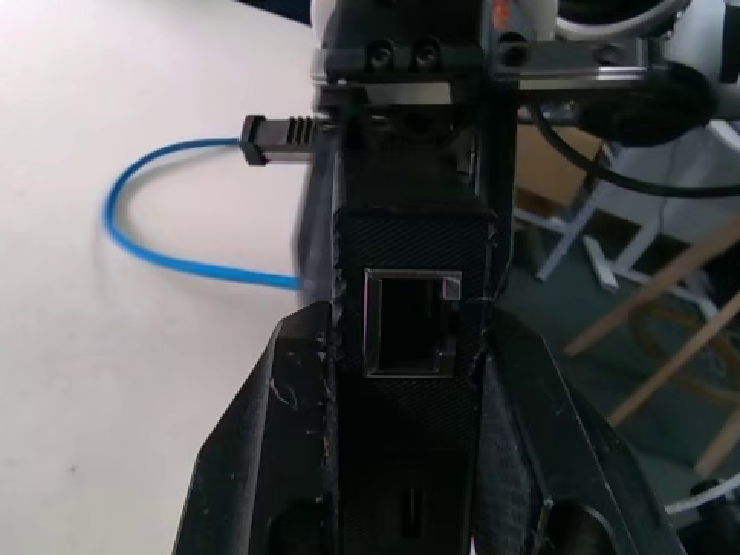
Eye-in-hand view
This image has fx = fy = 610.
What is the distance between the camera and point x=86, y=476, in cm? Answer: 20.3cm
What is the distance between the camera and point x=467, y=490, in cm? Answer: 8.2cm
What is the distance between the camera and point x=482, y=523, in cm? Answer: 7.8cm
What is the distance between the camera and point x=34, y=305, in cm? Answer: 24.6cm
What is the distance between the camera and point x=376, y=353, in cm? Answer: 7.9cm
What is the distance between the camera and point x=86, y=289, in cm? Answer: 26.4cm
